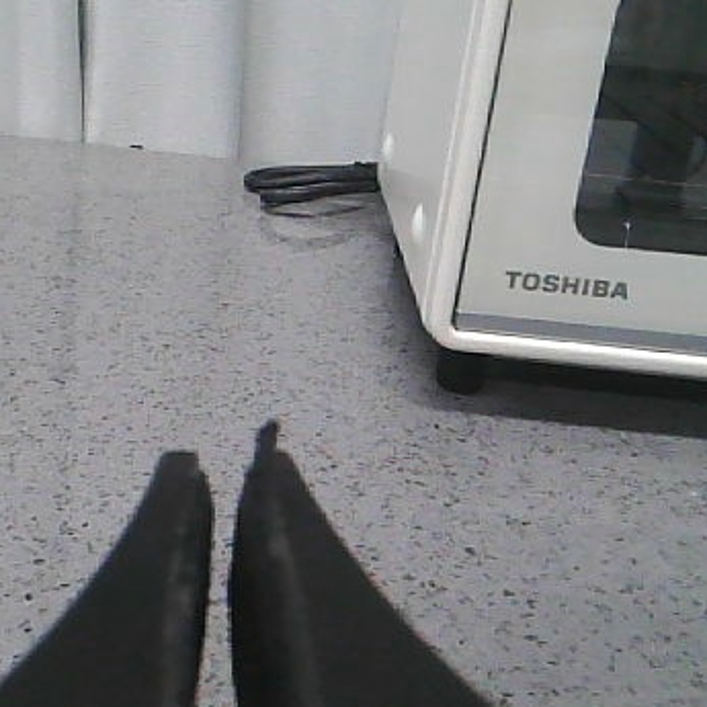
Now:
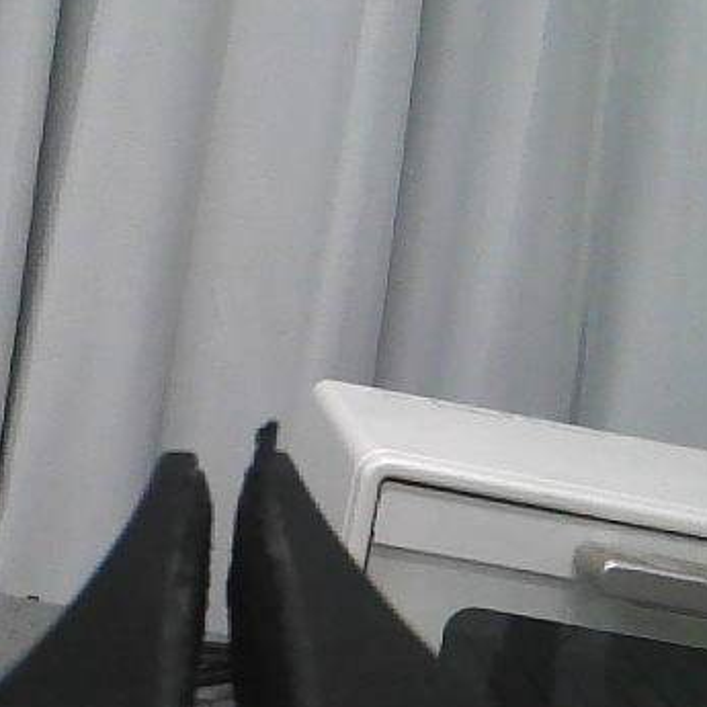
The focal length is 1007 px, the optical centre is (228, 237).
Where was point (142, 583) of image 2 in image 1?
on the gripper
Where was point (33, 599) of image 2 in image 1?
[137, 148]
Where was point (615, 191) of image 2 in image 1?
out of view
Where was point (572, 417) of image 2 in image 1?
out of view
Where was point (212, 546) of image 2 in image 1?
on the gripper
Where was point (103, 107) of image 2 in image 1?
out of view
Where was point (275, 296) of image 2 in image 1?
out of view
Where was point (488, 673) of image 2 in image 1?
[669, 57]
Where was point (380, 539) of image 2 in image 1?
out of view
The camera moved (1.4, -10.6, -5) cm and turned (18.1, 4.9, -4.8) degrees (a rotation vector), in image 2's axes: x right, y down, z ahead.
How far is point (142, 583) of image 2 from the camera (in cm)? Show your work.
In image 1: it moves with the camera, so can't triangulate
Estimated depth ≈ 8.2 cm
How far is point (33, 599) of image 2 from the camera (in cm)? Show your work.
In image 1: (137, 148)
Lens distortion: small
Without the rotation = (137, 148) rotated by (-18.1, -4.9, 4.8) degrees = (40, 460)
Parallax in y = 460 - 599 = -139 px
Pixels from centre = 460 - 237 = 223 px
Depth = (focal length × move down - pixels from centre × move ahead) / parallax = (1007 × (-10.6) - 223 × (-5)) / (-139) = (-10674.2 - (-1115)) / (-139) = -9559.2 / (-139) = 68.8 cm
